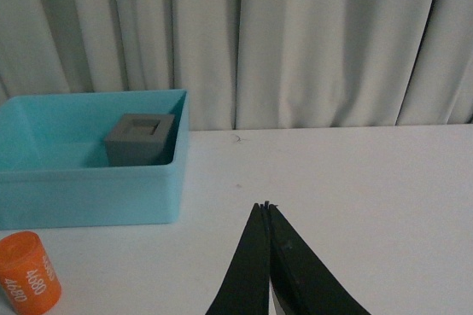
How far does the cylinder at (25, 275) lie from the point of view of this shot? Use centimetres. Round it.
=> It's 33 cm away.
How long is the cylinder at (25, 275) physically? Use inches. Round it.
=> around 4 in
